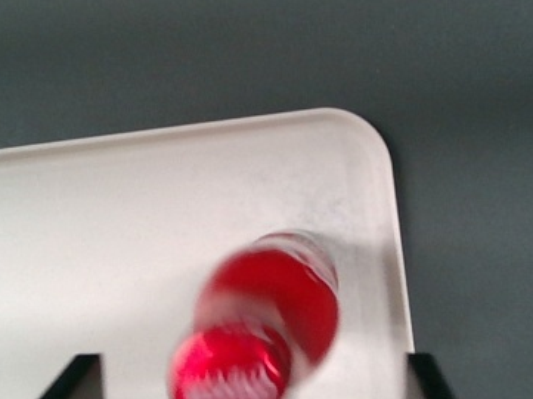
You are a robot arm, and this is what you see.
Prompt: In the gripper frame, how far must I translate up or down so I'm aligned with the coke bottle @ (272, 296) (centimetres)?
Response: Up by 1.0 centimeters

Prompt: Camera view: the tray @ (27, 250) left or right of the gripper?
Response: Left

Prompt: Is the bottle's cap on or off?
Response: The cap is on.

Prompt: In the left-right direction, how far is the coke bottle @ (272, 296) from the fingers (centimetres)?
Response: Right by 0.6 centimeters

Prompt: How much further along its pointing direction must the tool tip go to reach the level of the tray @ (27, 250) (centimetres)?
Response: 15.8 centimeters

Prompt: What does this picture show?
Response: A blurry bottle with a red cap and red label is on a pale tray with rounded corners, set on a dark grey surface, with dark gripper tips at the bottom edge.

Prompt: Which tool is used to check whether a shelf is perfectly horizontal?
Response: A spirit level

